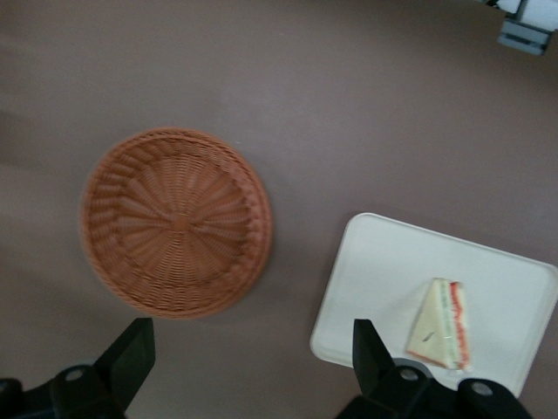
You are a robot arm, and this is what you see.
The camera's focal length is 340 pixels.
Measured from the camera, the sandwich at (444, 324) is 51 cm away.
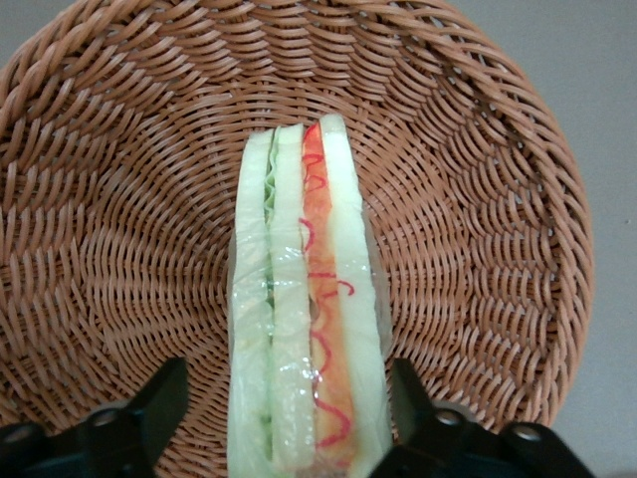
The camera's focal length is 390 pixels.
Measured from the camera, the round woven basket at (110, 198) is 21 cm away.
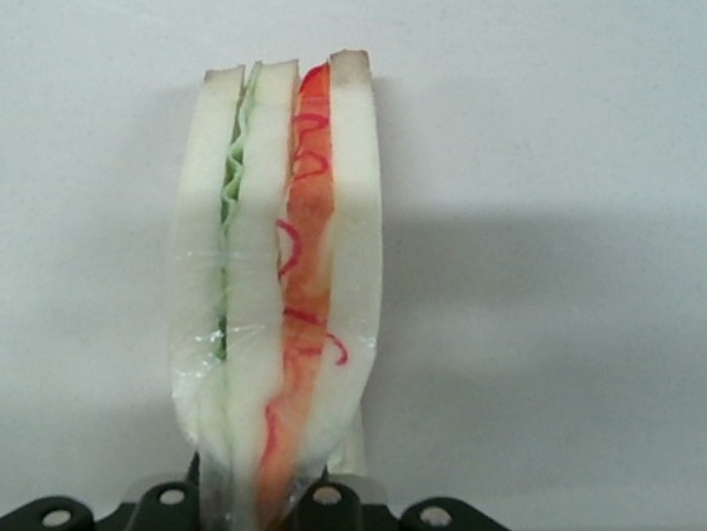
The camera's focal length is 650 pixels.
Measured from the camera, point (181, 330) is 13 cm away.
